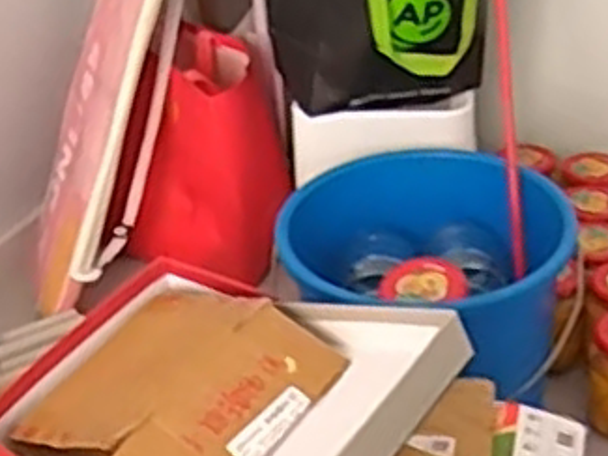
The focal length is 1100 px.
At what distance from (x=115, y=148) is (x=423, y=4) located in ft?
1.351

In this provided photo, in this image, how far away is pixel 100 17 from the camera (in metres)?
1.388

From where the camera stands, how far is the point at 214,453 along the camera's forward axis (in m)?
0.793

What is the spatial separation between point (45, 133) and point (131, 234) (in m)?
0.201

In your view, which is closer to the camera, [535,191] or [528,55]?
[535,191]

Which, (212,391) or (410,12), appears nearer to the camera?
(212,391)

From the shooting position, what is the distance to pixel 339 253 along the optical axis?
3.823ft

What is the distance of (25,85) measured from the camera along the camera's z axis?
56.13 inches

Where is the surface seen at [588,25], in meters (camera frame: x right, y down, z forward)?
(0.357, -0.255, 1.379)

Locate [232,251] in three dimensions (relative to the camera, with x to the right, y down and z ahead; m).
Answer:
(-0.092, 0.030, 1.434)

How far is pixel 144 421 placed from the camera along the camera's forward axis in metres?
0.792

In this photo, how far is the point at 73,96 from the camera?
1.416 meters

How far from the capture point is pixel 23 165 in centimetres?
144.8

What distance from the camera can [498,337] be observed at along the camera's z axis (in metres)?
1.017

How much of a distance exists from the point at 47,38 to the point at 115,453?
796mm

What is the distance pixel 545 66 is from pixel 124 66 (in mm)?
536

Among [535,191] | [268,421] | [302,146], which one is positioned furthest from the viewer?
[302,146]

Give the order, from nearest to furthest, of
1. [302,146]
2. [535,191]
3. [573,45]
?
[535,191]
[302,146]
[573,45]

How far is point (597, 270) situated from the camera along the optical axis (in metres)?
1.210

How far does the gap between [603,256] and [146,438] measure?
2.113 ft

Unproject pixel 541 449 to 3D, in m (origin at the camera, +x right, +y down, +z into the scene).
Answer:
(0.196, 0.183, 0.913)

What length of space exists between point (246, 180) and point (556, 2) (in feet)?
1.482

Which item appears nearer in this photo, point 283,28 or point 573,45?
point 283,28
